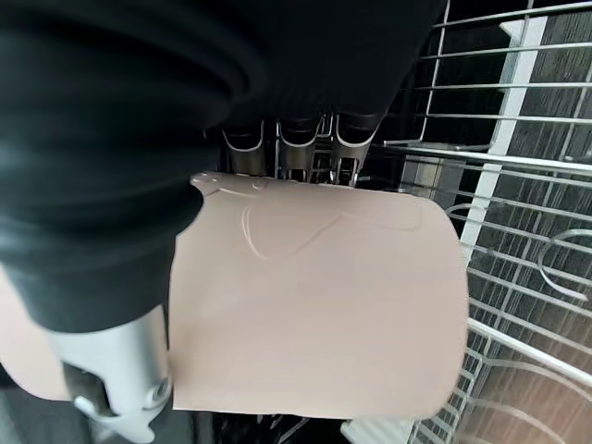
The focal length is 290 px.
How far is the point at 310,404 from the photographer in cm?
11.2

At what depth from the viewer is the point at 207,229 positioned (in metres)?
0.106

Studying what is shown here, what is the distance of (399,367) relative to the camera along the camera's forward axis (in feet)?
0.356

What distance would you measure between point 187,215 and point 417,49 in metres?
0.069

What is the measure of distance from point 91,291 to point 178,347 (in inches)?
1.92

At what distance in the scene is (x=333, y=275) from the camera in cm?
10.7

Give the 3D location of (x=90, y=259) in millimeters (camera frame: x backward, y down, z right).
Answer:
(-57, 4, -37)

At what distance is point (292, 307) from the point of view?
0.342 feet

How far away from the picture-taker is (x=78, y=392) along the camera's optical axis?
3.04 inches

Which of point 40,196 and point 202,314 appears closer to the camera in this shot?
point 40,196

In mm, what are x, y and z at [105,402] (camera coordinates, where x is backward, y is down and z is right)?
(-81, 45, -48)

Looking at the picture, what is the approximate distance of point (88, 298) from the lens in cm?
6.3

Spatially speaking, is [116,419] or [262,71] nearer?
[262,71]

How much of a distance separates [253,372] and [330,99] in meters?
0.094

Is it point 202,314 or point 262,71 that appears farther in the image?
point 202,314

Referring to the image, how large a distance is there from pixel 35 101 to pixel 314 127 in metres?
0.087

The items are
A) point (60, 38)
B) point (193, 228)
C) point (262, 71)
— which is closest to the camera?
point (60, 38)

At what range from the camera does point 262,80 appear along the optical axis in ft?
0.208

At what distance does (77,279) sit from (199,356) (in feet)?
0.188

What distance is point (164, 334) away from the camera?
8.4 centimetres

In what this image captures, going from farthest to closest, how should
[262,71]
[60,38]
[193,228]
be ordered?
[193,228]
[262,71]
[60,38]

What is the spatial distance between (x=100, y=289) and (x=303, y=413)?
0.295 feet

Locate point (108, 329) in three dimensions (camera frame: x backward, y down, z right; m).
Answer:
(-0.070, 0.022, -0.041)
